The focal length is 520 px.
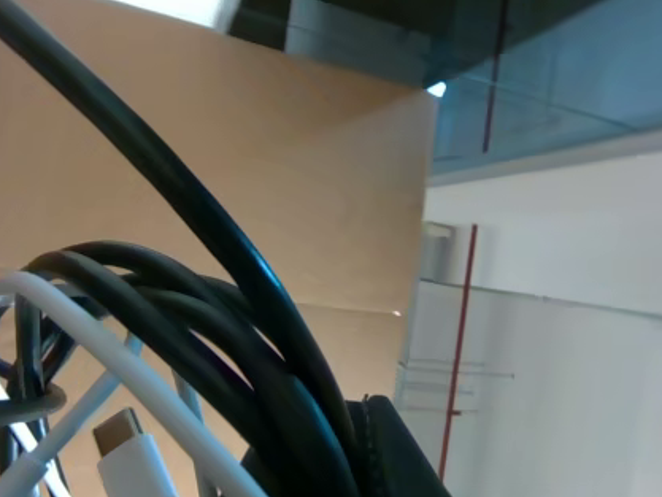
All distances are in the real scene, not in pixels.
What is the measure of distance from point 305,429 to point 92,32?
83.3 cm

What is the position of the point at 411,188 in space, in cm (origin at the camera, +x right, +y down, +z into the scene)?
(14.7, -11.0, 93.5)

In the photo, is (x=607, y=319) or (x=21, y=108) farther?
(x=607, y=319)

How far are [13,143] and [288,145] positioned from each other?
40.2cm

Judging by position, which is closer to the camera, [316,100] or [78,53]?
[78,53]

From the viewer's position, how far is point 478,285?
314.6 cm

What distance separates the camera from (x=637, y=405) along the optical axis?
2.050 m

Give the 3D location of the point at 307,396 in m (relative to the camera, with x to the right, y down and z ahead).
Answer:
(-0.004, 0.023, 0.080)

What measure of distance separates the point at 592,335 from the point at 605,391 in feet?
0.789

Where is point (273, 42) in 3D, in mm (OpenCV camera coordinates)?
(-95, -345, 855)

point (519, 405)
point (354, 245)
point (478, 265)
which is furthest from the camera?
point (478, 265)

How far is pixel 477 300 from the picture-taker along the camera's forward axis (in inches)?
125.30

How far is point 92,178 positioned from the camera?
30.23 inches

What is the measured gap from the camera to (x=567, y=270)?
2317mm

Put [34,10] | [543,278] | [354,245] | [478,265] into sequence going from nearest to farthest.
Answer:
[34,10], [354,245], [543,278], [478,265]

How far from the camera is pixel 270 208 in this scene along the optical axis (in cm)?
85.6

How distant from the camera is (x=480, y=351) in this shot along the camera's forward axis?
10.454ft

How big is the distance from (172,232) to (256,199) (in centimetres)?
14.3

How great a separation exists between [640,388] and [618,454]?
1.142 feet

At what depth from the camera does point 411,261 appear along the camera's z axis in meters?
0.946

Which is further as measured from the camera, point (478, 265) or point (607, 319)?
point (478, 265)

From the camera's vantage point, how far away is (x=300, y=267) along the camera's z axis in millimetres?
880

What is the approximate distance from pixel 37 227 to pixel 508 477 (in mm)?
3030
